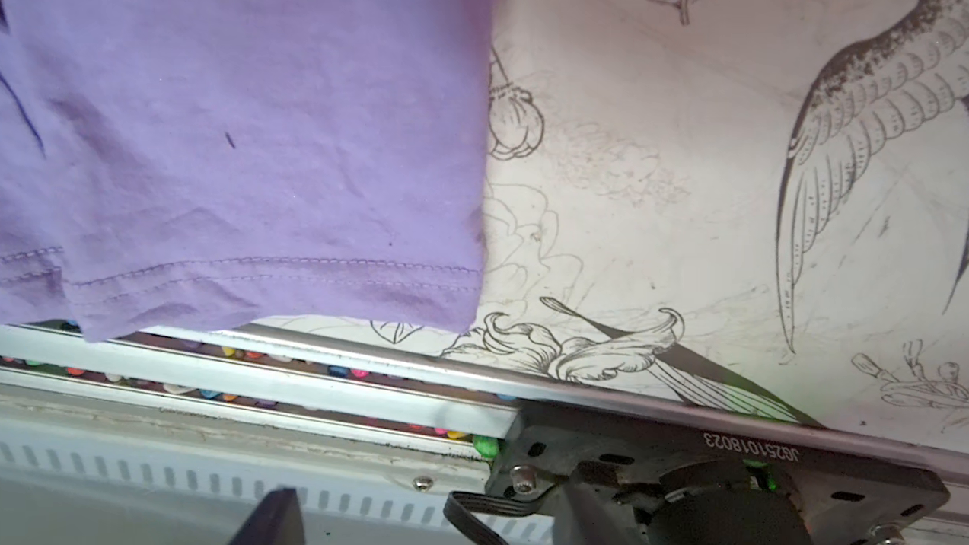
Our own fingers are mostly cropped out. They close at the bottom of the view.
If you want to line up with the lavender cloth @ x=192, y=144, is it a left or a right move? left
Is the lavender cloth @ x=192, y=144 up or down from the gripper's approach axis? up
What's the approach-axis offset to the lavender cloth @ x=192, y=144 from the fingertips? 0.083 meters
